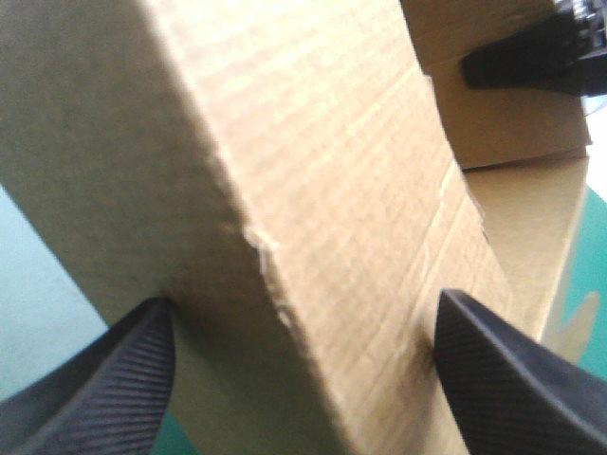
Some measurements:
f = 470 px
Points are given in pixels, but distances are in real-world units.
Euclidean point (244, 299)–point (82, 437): 1.4 in
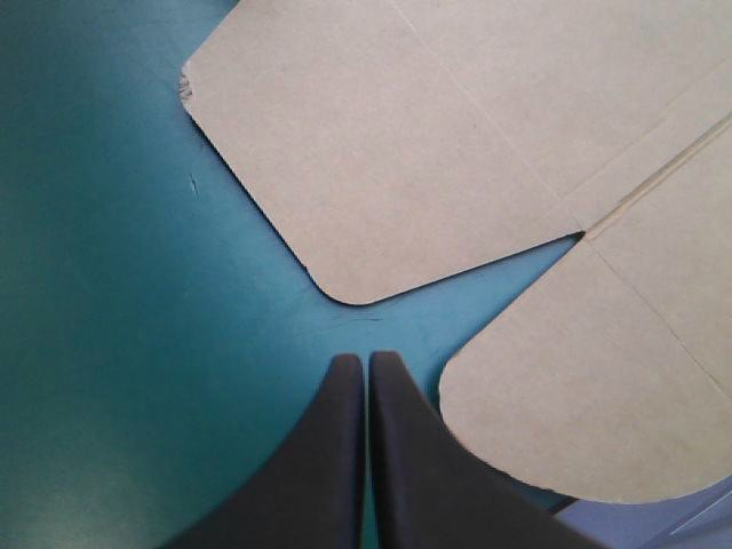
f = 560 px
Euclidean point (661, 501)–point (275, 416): 5.3 in
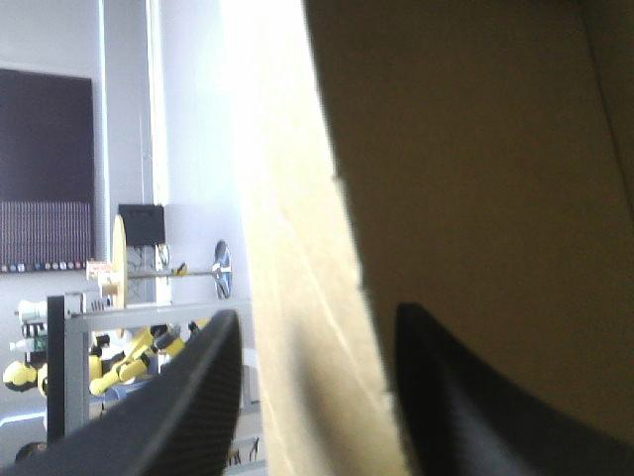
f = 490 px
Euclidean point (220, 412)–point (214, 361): 0.3 in
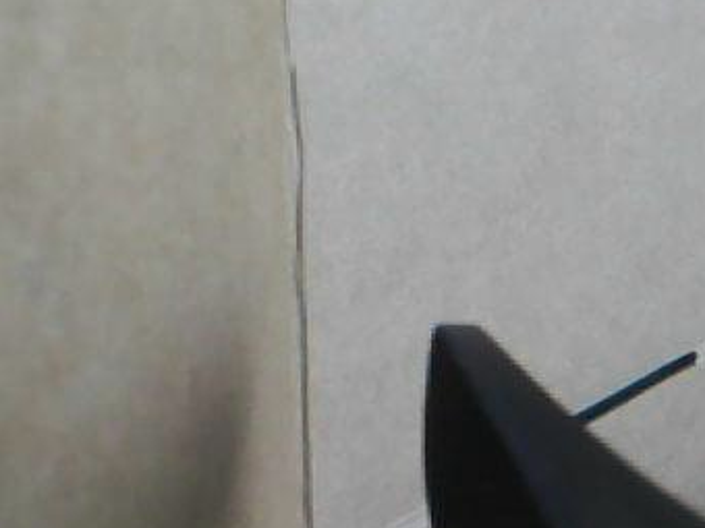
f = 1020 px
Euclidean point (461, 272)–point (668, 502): 5.1 in
